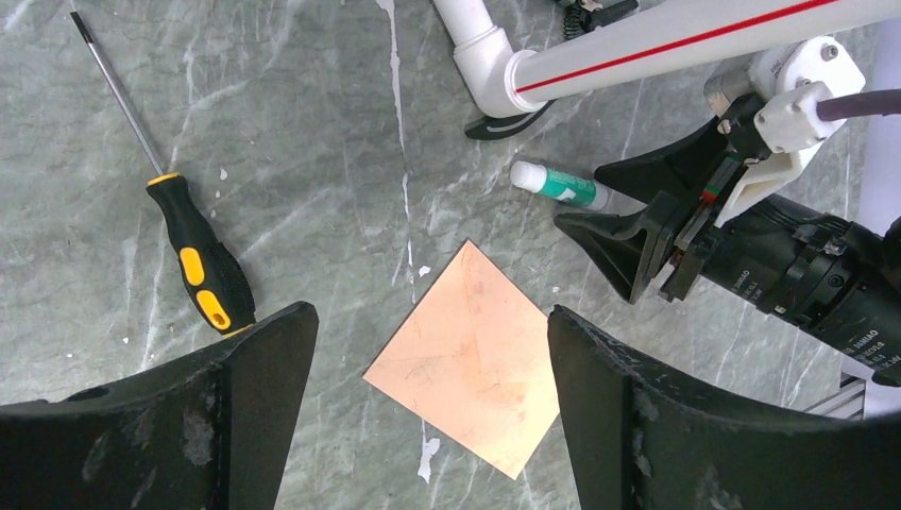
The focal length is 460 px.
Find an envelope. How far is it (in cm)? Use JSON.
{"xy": [461, 367], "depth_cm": 31.9}
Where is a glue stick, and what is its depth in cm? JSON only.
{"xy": [539, 180], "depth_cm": 30.7}
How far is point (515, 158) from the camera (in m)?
0.319
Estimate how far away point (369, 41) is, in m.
0.262
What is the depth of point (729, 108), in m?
0.187
